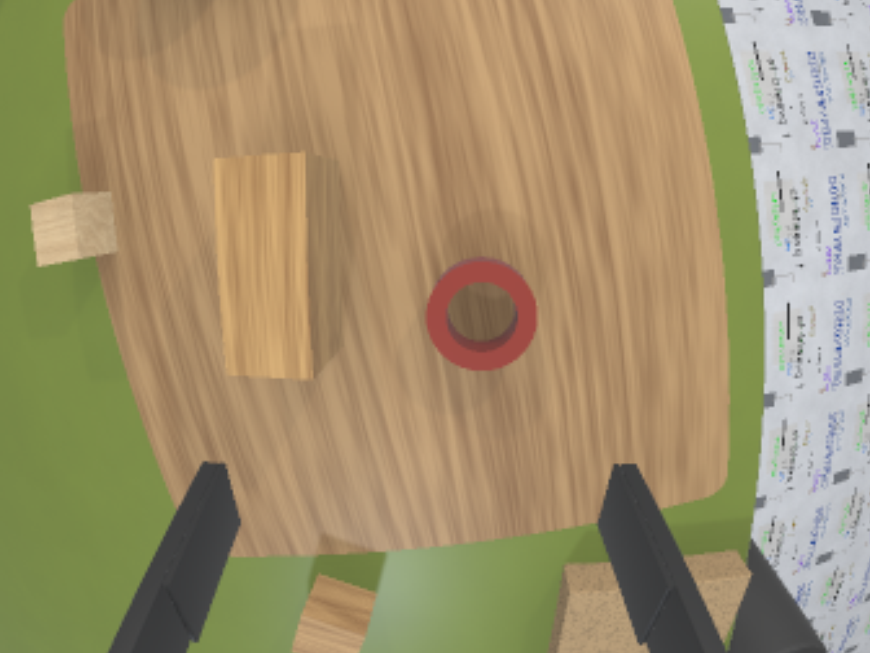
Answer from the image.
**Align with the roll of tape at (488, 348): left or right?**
Right.

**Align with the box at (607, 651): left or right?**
Right.

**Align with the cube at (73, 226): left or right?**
Left.

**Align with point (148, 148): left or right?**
Left.

